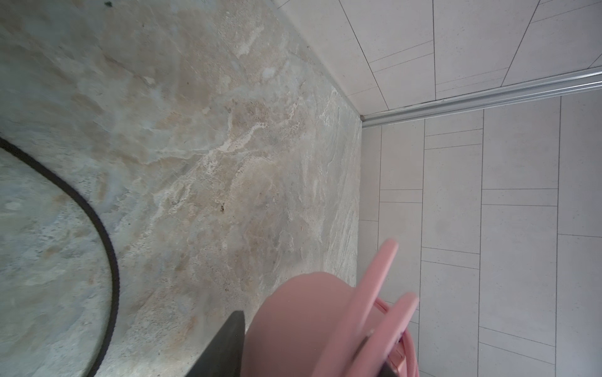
**For the log: distance between the surface at (x=89, y=306) and the surface at (x=519, y=163)? (in m)**
0.812 m

**How distant is the surface at (x=505, y=116) from the surface at (x=208, y=322)? (in m)**
0.776 m

**How far from the camera would you say the surface at (x=519, y=163) is? (in m)**
0.516 m

**I'd like the distance from the camera to the surface at (x=89, y=306). (in m)**
0.152 m

